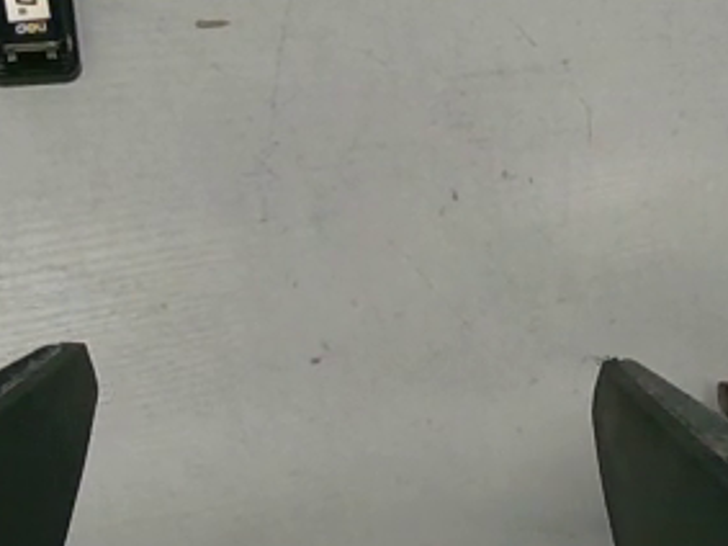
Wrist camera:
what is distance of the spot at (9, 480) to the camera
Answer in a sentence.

Its depth is about 11.9 centimeters.

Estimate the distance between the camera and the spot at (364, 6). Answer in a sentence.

The camera is 39.6 centimeters from the spot at (364, 6).

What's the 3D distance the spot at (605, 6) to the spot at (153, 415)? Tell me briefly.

About 25.0 centimeters, straight-line.

